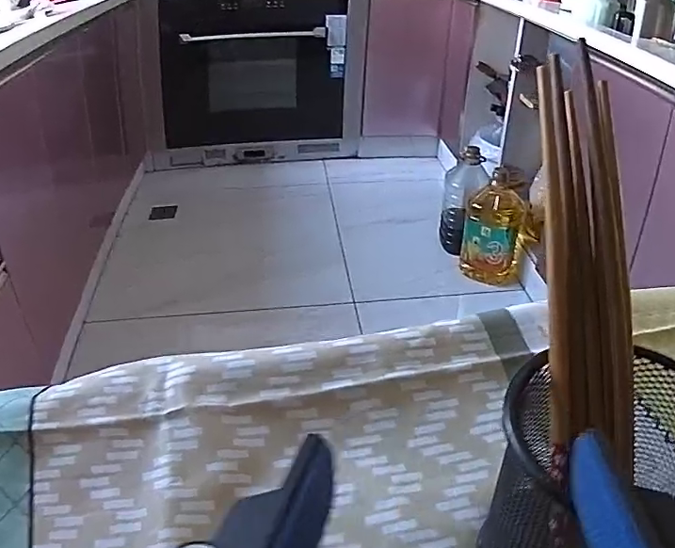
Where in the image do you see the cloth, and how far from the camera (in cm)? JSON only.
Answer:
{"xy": [186, 441], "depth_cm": 27.6}

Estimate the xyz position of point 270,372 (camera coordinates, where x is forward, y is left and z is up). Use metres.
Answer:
(0.310, 0.037, -0.052)

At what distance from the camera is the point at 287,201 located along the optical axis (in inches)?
83.05

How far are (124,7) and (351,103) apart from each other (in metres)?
0.998

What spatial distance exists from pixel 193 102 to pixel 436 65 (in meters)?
0.992

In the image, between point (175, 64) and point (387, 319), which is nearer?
point (387, 319)

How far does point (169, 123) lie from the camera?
2.255m

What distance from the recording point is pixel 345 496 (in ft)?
0.858

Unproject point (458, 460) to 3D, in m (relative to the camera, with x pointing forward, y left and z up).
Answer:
(0.276, -0.058, -0.094)

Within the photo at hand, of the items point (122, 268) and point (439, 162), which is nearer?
point (122, 268)

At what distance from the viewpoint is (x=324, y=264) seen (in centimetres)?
177.3

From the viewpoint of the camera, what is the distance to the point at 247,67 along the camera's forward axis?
2174mm

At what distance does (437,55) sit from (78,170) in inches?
57.57

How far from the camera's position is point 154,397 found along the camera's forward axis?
29.5 cm

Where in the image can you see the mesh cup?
[533, 542]

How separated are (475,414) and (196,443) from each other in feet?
0.485

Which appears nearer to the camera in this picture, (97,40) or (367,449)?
(367,449)

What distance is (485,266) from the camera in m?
1.649

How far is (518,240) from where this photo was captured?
1656 millimetres
